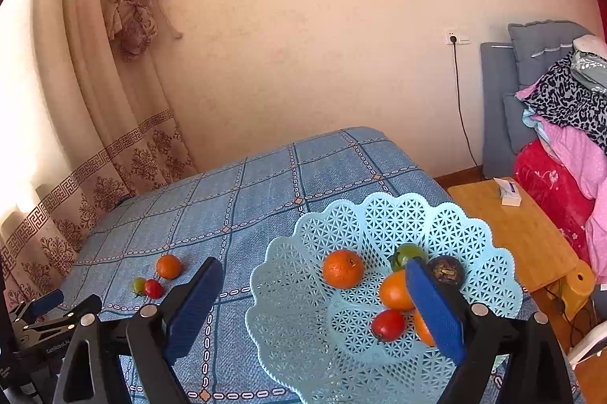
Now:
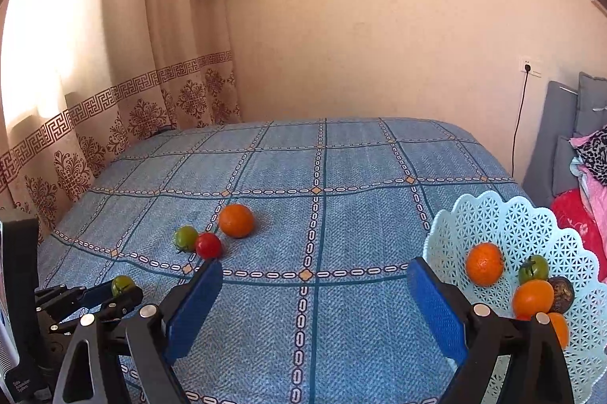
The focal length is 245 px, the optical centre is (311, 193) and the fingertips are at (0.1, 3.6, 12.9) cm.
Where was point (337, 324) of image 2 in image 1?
[230, 329]
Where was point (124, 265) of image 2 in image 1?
[105, 314]
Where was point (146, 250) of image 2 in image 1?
[118, 300]
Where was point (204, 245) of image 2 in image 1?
[149, 289]
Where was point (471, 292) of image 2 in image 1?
[339, 296]
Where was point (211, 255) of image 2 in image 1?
[155, 295]
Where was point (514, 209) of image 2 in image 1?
[373, 206]
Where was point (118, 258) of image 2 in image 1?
[101, 310]
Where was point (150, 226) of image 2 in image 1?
[119, 283]
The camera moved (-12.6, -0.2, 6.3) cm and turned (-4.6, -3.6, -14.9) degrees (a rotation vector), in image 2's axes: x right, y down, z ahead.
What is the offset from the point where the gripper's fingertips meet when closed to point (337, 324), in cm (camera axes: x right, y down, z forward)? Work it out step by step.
In image 1: (230, 329)
Lens distortion: too large to triangulate
Estimated depth ≈ 17.7 cm
Right of the camera ≈ 2.0 cm
Down from the camera ≈ 10.5 cm
Offset = (right, down, depth) - fingertips = (2.0, 10.5, 17.7) - (0.1, 3.6, 12.9) = (1.9, 6.9, 4.8) cm
Is that point where the fingertips would close? no
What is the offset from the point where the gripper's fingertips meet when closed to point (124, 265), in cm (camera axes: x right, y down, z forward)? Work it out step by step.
In image 1: (105, 314)
Lens distortion: too large to triangulate
Estimated depth ≈ 21.5 cm
Right of the camera ≈ -22.0 cm
Down from the camera ≈ 8.4 cm
Offset = (right, down, depth) - fingertips = (-22.0, 8.4, 21.5) - (0.1, 3.6, 12.9) = (-22.1, 4.8, 8.6) cm
Is that point where the fingertips would close? no
